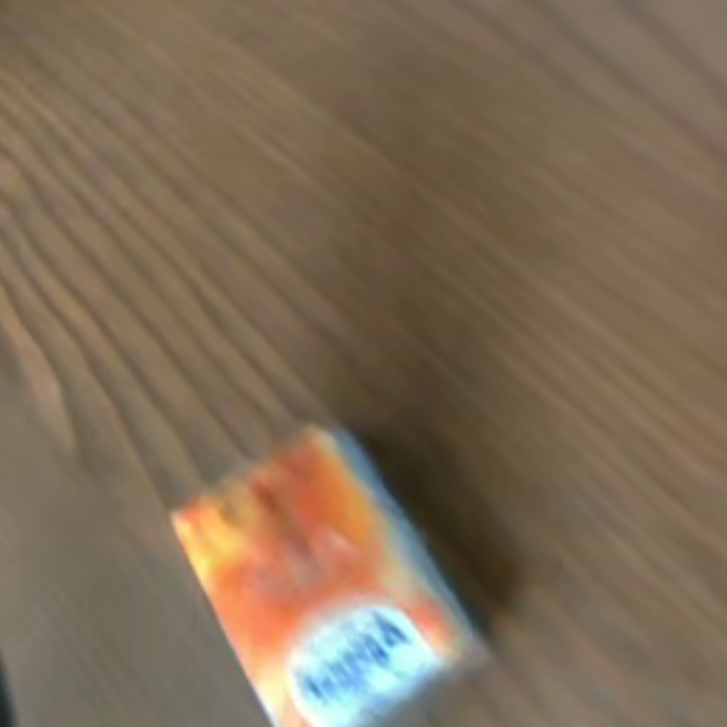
Measured across, the yellow snack packet seen at (335, 606) comes to 2.1 inches.
The yellow snack packet seen at (335, 606) has a depth from the camera of 8.8 inches.
